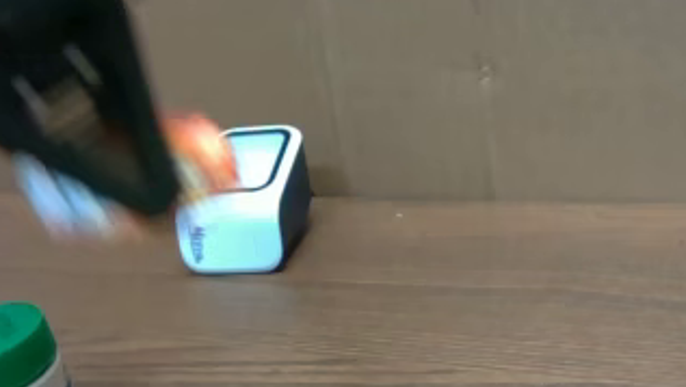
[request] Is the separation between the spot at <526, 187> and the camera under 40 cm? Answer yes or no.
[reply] No.
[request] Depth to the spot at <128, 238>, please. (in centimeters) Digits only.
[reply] 70.0
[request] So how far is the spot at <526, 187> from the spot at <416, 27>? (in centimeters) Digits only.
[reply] 17.4
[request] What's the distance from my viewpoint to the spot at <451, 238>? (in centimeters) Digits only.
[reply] 58.2
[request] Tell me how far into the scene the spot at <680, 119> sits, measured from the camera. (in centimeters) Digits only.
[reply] 54.9
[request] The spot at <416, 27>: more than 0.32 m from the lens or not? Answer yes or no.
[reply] Yes.
